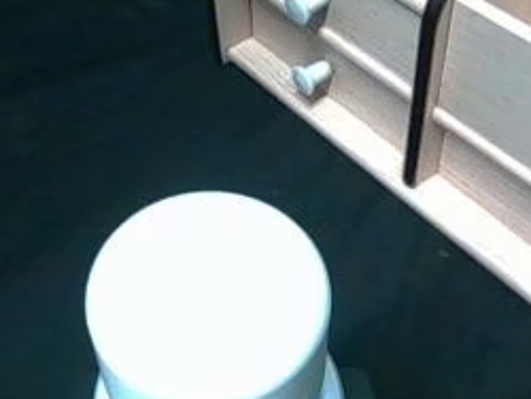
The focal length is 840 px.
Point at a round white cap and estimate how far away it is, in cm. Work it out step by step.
Pixel: (209, 287)
Edges: (90, 330), (326, 330)
Size in the image = 326 - 90 = 236 px
True size ~ 3.2 cm
Depth = focal length * true size / size in the image = 840 * 3.2 / 236 = 11.4 cm
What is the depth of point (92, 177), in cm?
33.6
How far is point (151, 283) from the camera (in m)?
0.119
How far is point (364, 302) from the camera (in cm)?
28.2
